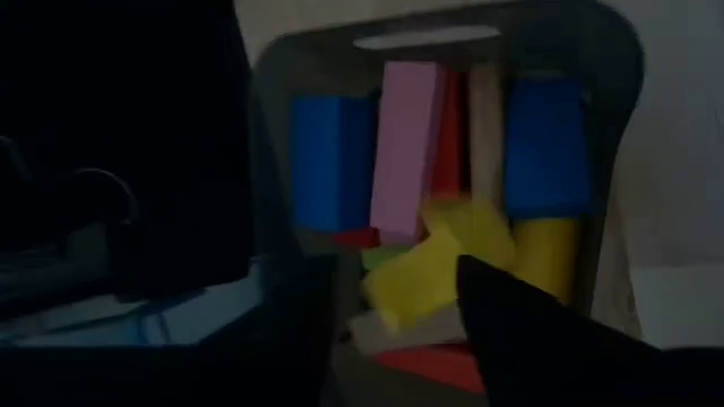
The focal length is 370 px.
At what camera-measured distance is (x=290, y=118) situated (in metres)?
0.18

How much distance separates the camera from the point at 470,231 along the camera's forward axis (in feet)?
0.49

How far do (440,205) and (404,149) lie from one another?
1.16 inches

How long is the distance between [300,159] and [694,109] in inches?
6.56

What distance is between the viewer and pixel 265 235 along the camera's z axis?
186mm

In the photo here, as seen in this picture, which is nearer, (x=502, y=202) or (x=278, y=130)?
(x=502, y=202)

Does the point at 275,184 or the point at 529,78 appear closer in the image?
the point at 529,78

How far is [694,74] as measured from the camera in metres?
0.14

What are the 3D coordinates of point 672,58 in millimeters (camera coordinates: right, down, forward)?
(124, -60, 147)

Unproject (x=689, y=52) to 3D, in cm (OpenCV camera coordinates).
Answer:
(12.9, -6.1, 14.5)

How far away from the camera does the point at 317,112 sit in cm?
17.0

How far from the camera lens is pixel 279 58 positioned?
166 mm

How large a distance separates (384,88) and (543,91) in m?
0.07

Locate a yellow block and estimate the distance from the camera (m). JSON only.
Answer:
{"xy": [421, 277], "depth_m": 0.157}

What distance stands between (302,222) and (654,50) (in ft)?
0.55

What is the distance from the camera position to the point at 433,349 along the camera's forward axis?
0.18 m

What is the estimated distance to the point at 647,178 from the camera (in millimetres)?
158
